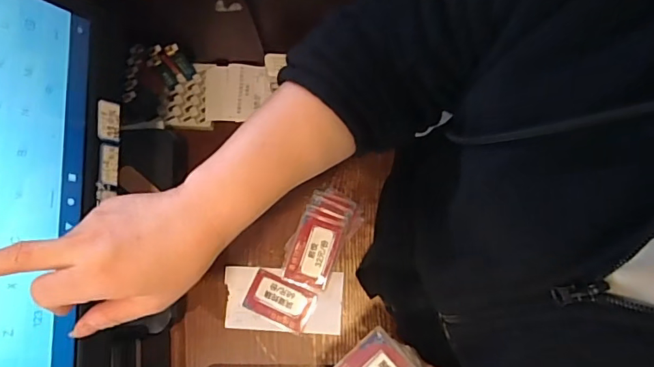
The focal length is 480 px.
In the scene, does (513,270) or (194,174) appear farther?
(194,174)

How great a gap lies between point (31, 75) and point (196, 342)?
14.62 inches

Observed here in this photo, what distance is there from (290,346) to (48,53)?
16.88 inches

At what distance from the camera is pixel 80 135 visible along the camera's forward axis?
419 mm

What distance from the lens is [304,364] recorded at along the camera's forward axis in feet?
2.015

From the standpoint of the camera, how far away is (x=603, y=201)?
217 mm

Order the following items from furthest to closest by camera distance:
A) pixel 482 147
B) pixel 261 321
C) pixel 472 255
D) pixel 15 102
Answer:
pixel 261 321 > pixel 15 102 > pixel 472 255 > pixel 482 147

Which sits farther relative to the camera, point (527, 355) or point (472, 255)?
point (472, 255)

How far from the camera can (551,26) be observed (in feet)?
0.739

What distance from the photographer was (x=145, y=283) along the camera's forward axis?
31.5 cm

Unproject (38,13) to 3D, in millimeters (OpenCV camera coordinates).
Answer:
(-245, -145, 408)

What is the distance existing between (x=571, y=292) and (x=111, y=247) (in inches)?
10.58

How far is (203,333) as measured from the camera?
24.14 inches

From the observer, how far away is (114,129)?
0.445 meters

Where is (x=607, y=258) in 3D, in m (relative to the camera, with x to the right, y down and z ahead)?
(0.129, 0.034, 0.221)

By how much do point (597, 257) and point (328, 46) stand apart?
0.222 m

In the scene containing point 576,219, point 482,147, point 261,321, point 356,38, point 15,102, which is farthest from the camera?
point 261,321

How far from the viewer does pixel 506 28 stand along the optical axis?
0.252 metres

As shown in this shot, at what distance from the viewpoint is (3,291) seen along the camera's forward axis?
0.350 meters

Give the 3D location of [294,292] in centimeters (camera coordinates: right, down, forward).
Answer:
(-4.3, 14.4, 63.0)

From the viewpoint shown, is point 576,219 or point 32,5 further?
point 32,5

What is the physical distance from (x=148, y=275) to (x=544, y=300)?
241 millimetres

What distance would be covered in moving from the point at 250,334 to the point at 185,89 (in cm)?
35.3
